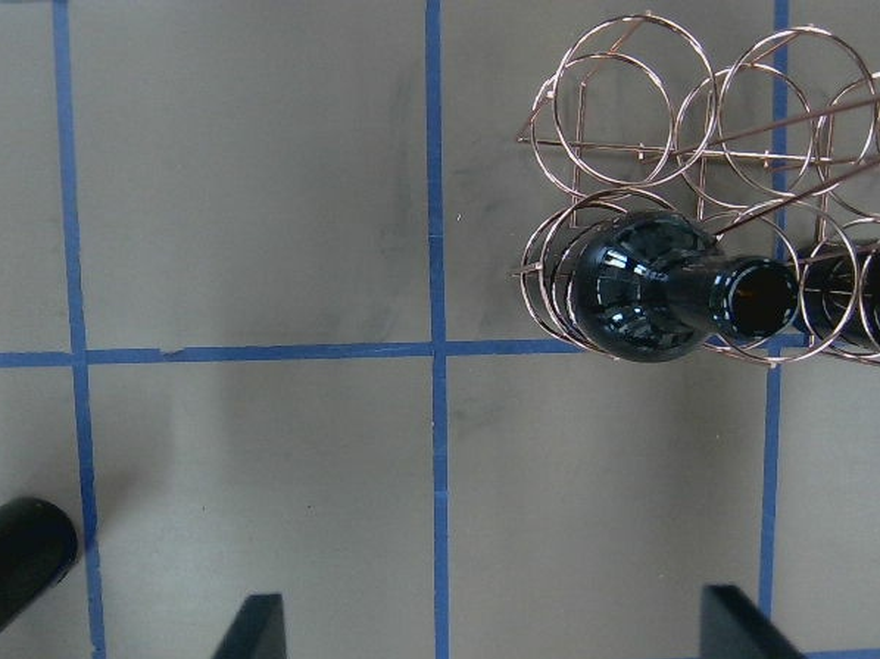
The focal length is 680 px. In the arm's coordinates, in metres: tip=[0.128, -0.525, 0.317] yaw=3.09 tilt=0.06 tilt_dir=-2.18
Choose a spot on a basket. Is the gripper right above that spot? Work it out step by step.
Basket: at (670, 88)
Where the gripper would land: (442, 417)
Error right in the image: about 0.159 m
Error up in the image: about 0.223 m
Image right, in the arm's axes = (cos(yaw), sin(yaw)) = (cos(3.09), sin(3.09)) = (-0.999, 0.052)
Image up, in the arm's axes = (-sin(yaw), cos(yaw)) = (-0.052, -0.999)
Move = error right * image right + error up * image up = 0.159 * (-0.999, 0.052) + 0.223 * (-0.052, -0.999) = (-0.170, -0.215) m
New position = tip + move = (0.128, -0.525) + (-0.170, -0.215) = (-0.042, -0.740) m
Length of the move = sqrt((-0.170)^2 + (-0.215)^2) = 0.274 m
Lined up (within 0.02 m)? 0.274 >= 0.02, so no
